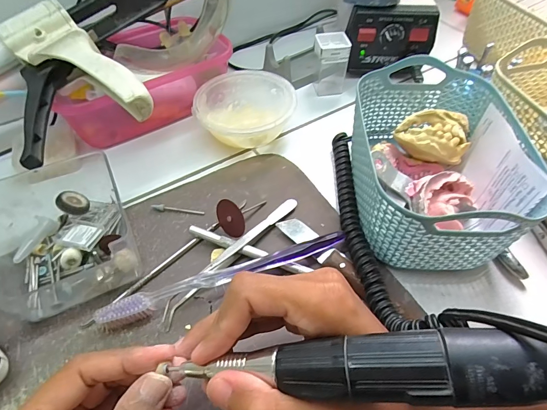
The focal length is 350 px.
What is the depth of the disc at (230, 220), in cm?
29.5
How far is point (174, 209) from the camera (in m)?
0.314
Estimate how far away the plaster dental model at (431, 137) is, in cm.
31.1
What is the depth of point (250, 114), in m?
0.353
